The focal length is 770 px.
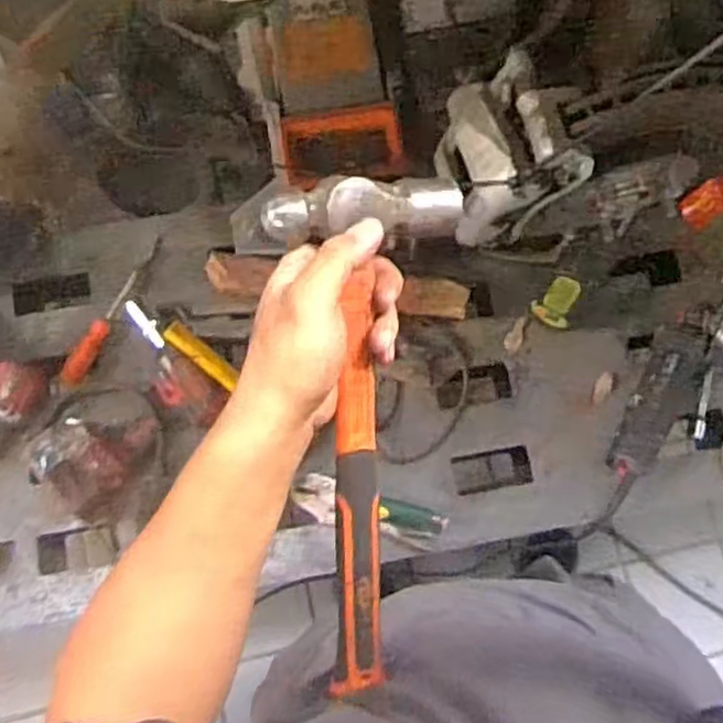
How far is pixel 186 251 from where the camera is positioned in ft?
3.73

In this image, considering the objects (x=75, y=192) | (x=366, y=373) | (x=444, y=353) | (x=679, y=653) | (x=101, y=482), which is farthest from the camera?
(x=75, y=192)

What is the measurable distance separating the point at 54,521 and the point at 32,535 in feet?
0.10

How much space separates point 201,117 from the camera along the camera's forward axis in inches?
54.45

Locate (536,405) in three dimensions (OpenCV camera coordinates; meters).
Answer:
(0.248, 0.062, 1.098)

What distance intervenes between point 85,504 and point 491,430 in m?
0.55

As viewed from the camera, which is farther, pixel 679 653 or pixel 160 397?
pixel 160 397

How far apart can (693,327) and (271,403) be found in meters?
0.85

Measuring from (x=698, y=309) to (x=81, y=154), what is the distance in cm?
138.8

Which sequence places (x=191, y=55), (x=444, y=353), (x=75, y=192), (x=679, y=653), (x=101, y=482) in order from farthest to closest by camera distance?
(x=75, y=192) → (x=191, y=55) → (x=444, y=353) → (x=101, y=482) → (x=679, y=653)

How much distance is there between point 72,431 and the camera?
38.83 inches

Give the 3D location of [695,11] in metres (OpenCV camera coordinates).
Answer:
(0.373, -0.390, 0.863)

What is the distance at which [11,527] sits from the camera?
1.03 meters

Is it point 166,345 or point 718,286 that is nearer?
point 166,345

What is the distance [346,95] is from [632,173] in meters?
0.42

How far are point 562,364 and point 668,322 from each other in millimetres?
160

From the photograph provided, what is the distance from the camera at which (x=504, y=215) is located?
0.72 meters

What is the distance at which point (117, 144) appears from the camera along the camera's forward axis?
1349 millimetres

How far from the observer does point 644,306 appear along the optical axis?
1.14 m

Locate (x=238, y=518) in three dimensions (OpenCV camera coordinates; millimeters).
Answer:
(-67, 86, 425)

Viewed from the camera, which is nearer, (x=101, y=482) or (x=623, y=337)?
(x=101, y=482)

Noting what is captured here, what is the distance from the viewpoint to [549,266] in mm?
1097

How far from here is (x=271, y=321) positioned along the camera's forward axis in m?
0.40
